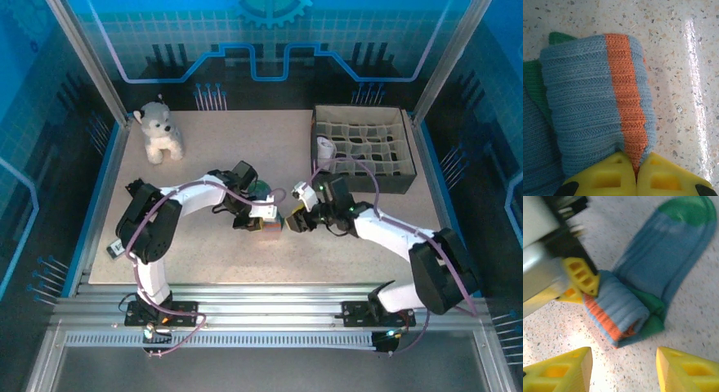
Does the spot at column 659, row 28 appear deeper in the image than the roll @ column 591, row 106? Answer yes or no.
Yes
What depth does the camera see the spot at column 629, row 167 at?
It's roughly 74 millimetres from the lens.
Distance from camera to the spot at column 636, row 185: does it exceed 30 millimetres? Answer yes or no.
Yes
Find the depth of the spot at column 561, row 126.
The depth is 86 millimetres.
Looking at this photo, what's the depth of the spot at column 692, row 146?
122 millimetres or so.
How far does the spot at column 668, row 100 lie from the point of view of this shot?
Depth: 123 millimetres.
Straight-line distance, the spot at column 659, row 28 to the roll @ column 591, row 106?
approx 79 millimetres
